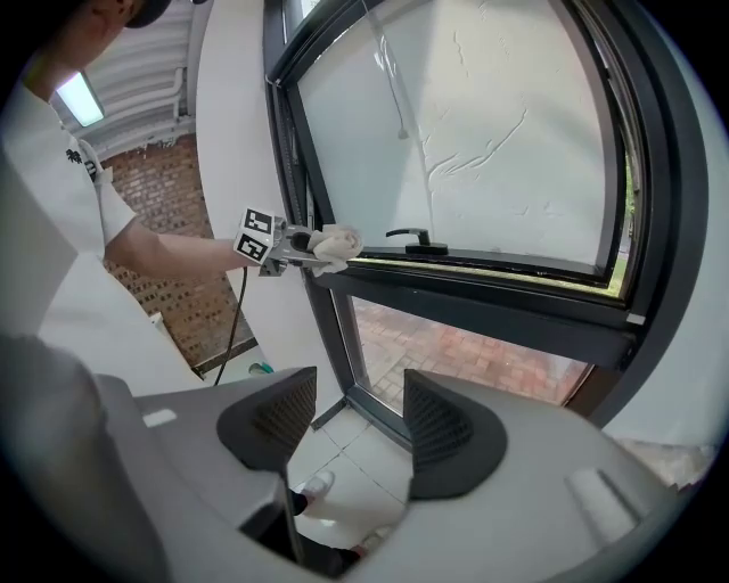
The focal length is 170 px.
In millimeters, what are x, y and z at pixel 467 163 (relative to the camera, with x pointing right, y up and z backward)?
(211, 245, -267)

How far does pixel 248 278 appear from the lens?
21.75 inches

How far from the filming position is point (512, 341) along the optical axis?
0.222 m

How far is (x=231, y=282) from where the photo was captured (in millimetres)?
533

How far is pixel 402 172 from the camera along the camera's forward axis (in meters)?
0.368

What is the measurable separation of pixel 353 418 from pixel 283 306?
78.4 centimetres

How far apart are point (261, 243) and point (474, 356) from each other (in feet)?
5.092

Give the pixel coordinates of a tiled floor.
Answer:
[345, 456]

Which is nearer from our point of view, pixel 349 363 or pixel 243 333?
pixel 349 363

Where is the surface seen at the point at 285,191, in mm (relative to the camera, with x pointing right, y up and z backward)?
(-261, 329, -525)

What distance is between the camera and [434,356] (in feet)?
4.252

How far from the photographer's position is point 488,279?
0.766 feet

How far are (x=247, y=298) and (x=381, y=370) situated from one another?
3.648 ft

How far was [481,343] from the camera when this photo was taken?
50.21 inches

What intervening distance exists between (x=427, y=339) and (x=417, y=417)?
62.19 inches

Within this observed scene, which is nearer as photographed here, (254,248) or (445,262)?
(254,248)

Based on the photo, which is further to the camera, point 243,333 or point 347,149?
point 243,333

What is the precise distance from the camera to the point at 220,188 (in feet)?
1.400
